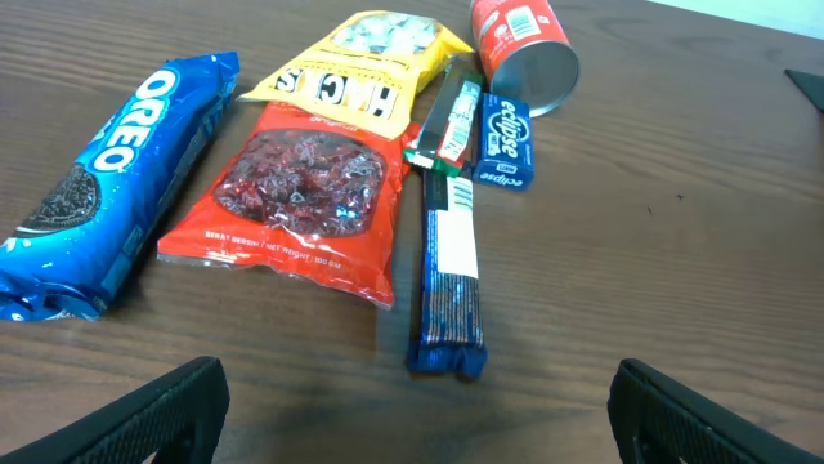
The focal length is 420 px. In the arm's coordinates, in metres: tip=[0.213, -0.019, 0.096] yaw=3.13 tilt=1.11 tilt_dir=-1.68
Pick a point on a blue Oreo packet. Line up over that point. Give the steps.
Blue Oreo packet: pixel (72, 246)
Spot straight below the gripper: (361, 458)
Gap right in the image ≈ -0.129 m
Gap up in the image ≈ 0.066 m
Image right, in the arm's axes = (cos(yaw), sin(yaw)) = (cos(3.13), sin(3.13)) = (-1.000, 0.012)
Image up, in the arm's axes = (-sin(yaw), cos(yaw)) = (-0.012, -1.000)
Move = gap right * image right + gap up * image up = -0.129 * (-1.000, 0.012) + 0.066 * (-0.012, -1.000) = (0.128, -0.068) m
New position = tip + move = (0.213, -0.019) + (0.128, -0.068) = (0.341, -0.087) m
Length of the move = sqrt(0.128^2 + (-0.068)^2) = 0.145 m
Lined up to begin with (within 0.02 m)? 0.145 >= 0.02, so no
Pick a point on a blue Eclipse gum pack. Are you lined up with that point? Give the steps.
Blue Eclipse gum pack: pixel (505, 169)
Spot straight below the gripper: (361, 458)
Gap right in the image ≈ 0.078 m
Gap up in the image ≈ 0.171 m
Image right, in the arm's axes = (cos(yaw), sin(yaw)) = (cos(3.13), sin(3.13)) = (-1.000, 0.012)
Image up, in the arm's axes = (-sin(yaw), cos(yaw)) = (-0.012, -1.000)
Move = gap right * image right + gap up * image up = 0.078 * (-1.000, 0.012) + 0.171 * (-0.012, -1.000) = (-0.080, -0.170) m
New position = tip + move = (0.213, -0.019) + (-0.080, -0.170) = (0.133, -0.189) m
Length of the move = sqrt((-0.080)^2 + (-0.170)^2) = 0.188 m
Lined up (within 0.02 m)? 0.188 >= 0.02, so no
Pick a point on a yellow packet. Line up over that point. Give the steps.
Yellow packet: pixel (353, 79)
Spot straight below the gripper: (361, 458)
Gap right in the image ≈ -0.029 m
Gap up in the image ≈ 0.217 m
Image right, in the arm's axes = (cos(yaw), sin(yaw)) = (cos(3.13), sin(3.13)) = (-1.000, 0.012)
Image up, in the arm's axes = (-sin(yaw), cos(yaw)) = (-0.012, -1.000)
Move = gap right * image right + gap up * image up = -0.029 * (-1.000, 0.012) + 0.217 * (-0.012, -1.000) = (0.026, -0.217) m
New position = tip + move = (0.213, -0.019) + (0.026, -0.217) = (0.239, -0.236) m
Length of the move = sqrt(0.026^2 + (-0.217)^2) = 0.219 m
Lined up to begin with (within 0.02 m)? 0.219 >= 0.02, so no
